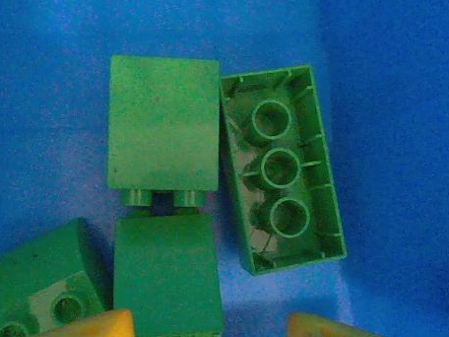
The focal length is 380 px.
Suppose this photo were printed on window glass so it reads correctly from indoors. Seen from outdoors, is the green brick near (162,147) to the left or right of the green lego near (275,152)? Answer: right
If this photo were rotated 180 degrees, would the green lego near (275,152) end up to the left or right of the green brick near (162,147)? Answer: left
